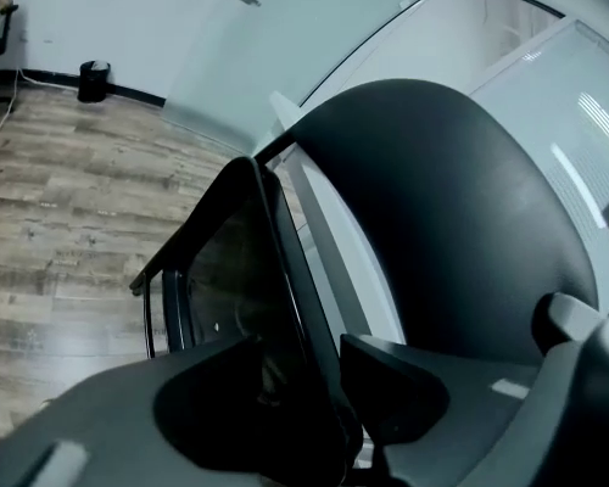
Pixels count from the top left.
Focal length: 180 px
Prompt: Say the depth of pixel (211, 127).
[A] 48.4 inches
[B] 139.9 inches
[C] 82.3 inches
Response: [A] 48.4 inches

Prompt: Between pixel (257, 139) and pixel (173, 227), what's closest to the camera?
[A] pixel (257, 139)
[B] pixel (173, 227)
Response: [B] pixel (173, 227)

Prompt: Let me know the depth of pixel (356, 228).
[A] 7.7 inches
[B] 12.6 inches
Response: [A] 7.7 inches

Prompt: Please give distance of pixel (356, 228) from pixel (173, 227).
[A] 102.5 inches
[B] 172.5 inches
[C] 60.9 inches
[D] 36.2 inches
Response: [D] 36.2 inches

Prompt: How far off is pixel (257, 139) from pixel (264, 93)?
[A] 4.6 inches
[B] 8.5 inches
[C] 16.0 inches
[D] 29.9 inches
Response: [C] 16.0 inches

